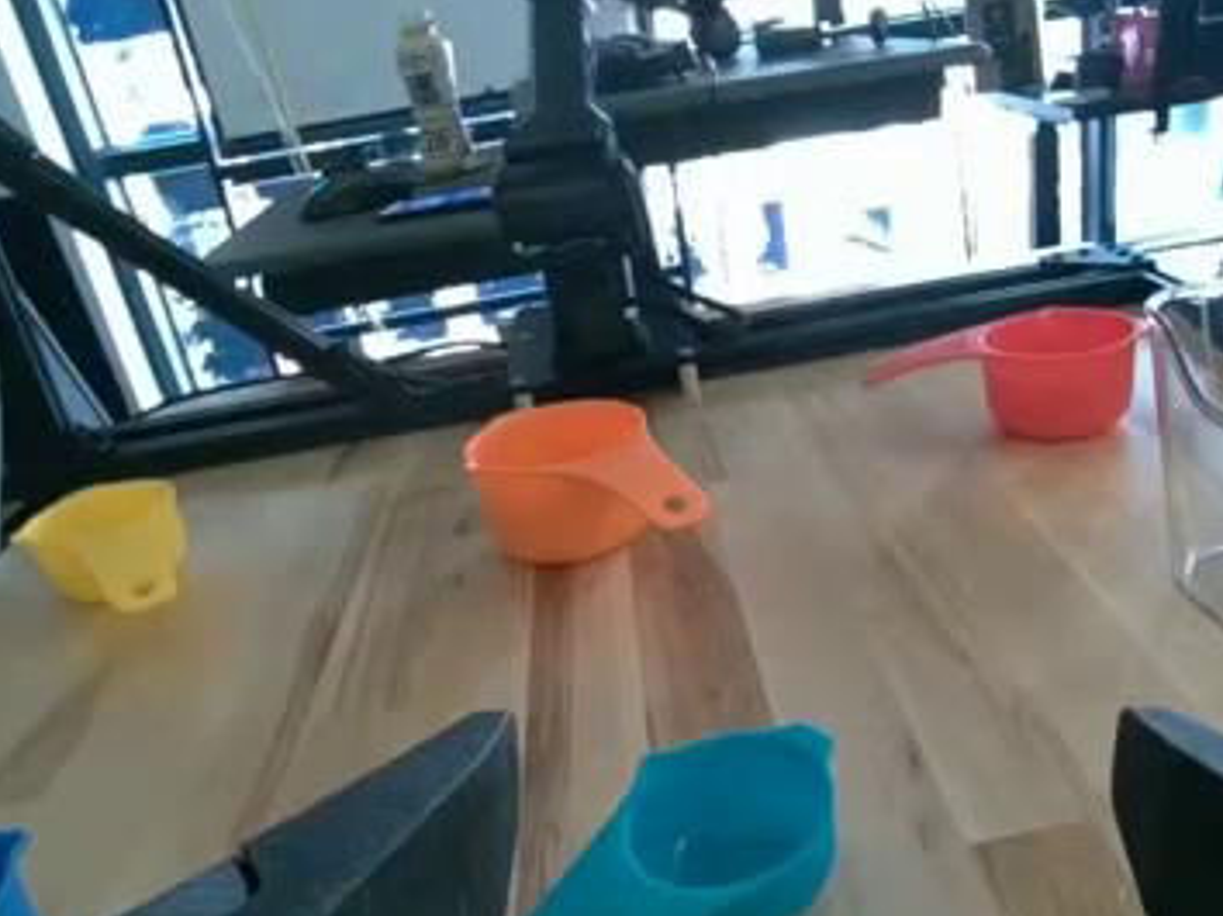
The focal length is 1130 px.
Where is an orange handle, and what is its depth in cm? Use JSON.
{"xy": [627, 471], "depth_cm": 49.5}
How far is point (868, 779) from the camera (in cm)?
35.6
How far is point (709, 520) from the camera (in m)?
0.546
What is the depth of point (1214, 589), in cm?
42.8
